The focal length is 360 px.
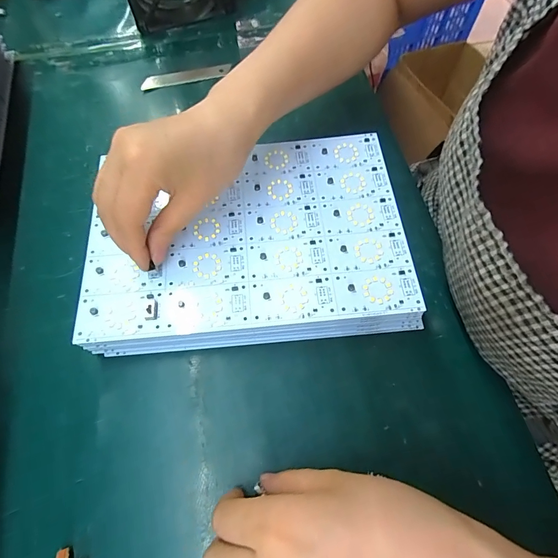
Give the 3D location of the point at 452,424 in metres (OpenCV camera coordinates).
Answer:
(0.120, 0.101, 0.247)

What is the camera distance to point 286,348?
0.269 m

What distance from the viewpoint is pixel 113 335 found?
24.2 cm

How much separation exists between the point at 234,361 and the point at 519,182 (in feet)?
0.683

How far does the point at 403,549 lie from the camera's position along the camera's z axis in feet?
0.495

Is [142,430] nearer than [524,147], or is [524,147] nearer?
[524,147]

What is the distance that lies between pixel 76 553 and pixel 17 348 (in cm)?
15.0

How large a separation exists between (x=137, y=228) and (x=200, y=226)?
2.41 inches

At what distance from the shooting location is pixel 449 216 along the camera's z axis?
227mm

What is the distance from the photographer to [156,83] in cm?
38.8

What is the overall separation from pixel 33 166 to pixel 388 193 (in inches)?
13.25

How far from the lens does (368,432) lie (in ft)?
0.796

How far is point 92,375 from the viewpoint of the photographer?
0.262 m

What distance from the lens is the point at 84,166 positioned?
0.345 meters

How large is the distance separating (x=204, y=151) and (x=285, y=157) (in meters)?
0.099

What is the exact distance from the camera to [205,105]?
0.244 metres

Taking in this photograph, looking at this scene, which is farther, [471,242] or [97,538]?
[97,538]

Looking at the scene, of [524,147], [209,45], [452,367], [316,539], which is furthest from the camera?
[209,45]

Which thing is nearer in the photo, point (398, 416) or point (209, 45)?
point (398, 416)

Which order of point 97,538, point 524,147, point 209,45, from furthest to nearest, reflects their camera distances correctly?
point 209,45
point 97,538
point 524,147

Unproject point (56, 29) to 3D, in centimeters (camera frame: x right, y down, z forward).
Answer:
(-26.9, -30.1, 43.2)

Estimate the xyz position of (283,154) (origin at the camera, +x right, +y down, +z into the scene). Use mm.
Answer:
(4, -107, 308)

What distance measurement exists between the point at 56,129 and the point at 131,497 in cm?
35.1
